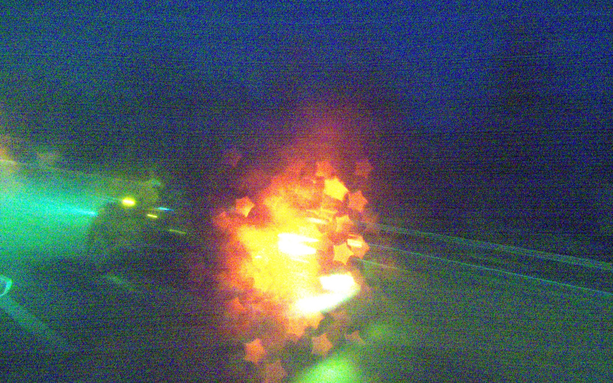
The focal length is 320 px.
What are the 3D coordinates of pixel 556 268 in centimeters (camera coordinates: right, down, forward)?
(1197, 317, 1514)

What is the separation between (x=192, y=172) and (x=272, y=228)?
160 ft

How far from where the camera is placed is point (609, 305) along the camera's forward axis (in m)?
7.64

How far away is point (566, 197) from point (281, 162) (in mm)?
32491

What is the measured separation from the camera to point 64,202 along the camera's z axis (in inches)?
510

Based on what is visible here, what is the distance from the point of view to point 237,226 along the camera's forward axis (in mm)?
3379

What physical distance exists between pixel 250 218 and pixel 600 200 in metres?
36.4

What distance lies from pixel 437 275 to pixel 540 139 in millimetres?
7801

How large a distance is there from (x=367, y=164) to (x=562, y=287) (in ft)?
88.8

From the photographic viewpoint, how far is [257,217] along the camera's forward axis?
3510 mm

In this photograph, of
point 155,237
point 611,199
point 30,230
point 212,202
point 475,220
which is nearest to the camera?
point 212,202

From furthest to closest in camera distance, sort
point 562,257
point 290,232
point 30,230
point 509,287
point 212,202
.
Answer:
1. point 562,257
2. point 509,287
3. point 30,230
4. point 212,202
5. point 290,232

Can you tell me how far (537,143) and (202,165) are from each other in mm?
50277

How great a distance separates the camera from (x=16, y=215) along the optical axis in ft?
28.4

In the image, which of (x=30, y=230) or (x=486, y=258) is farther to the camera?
(x=486, y=258)

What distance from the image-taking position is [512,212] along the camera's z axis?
24.7 metres

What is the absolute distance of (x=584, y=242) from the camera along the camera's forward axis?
17177 millimetres

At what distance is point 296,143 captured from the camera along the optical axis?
47.1m

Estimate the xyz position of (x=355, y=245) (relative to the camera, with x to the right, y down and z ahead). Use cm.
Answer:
(39, 35, 254)

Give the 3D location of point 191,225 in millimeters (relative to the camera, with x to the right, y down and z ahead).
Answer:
(-1346, 285, 3650)

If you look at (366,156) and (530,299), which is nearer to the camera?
(530,299)

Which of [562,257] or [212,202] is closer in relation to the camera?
[212,202]

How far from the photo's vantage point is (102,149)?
187 feet
